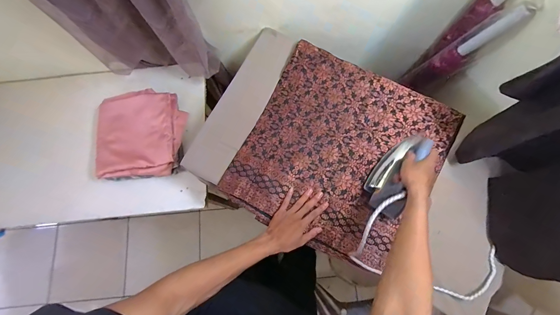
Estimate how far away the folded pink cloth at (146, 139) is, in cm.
77.9
